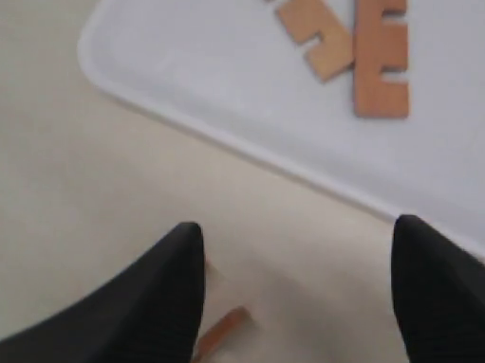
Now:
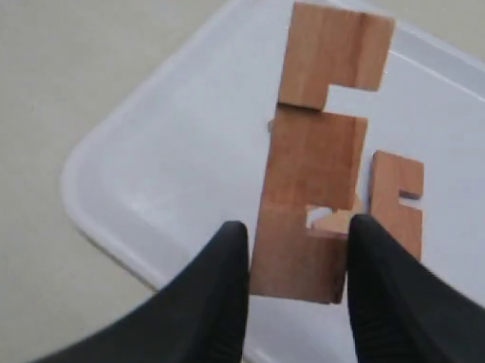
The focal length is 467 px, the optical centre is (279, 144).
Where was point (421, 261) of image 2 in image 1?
[409, 74]
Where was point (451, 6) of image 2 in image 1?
out of view
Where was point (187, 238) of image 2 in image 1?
[192, 92]
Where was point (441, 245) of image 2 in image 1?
[429, 55]
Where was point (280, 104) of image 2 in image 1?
moved
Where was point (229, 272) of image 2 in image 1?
on the gripper
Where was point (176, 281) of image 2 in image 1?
on the gripper
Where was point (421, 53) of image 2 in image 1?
out of view
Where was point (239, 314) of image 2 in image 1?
on the gripper
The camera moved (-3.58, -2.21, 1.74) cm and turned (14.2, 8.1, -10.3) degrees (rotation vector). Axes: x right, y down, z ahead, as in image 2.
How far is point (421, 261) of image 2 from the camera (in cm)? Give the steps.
In image 1: (409, 74)
Lens distortion: small
Corrected for the turn = (409, 74) rotated by (-14.2, -8.1, 10.3) degrees = (340, 208)
Parallax in x = 340 - 421 = -81 px
Pixels from centre = 340 - 279 = 61 px
Depth = (focal length * move right - pixels from centre * move ahead) / parallax = (467 * (-3.58) - 61 * 1.74) / (-81) = (-1671.86 - 106.14) / (-81) = -1778 / (-81) = 22.0 cm
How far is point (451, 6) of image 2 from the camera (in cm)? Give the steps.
In image 1: out of view, so can't triangulate
Depth ≈ 31.1 cm
